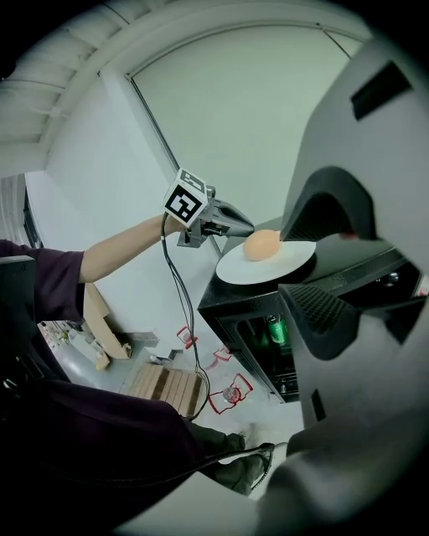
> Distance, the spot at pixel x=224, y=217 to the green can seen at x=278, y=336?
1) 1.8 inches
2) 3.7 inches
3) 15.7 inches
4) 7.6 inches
3
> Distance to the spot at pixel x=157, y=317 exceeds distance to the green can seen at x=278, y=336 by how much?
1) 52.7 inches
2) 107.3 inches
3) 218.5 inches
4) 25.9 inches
4
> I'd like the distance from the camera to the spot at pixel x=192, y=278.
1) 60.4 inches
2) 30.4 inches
2
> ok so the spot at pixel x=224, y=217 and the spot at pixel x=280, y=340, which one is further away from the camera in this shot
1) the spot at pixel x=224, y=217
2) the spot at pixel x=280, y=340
2
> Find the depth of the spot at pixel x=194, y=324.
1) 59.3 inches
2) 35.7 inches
2
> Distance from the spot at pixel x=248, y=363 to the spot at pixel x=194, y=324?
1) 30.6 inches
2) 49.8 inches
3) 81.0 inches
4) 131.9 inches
1
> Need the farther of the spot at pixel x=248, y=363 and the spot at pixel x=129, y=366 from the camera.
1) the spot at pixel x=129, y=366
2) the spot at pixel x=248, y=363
1
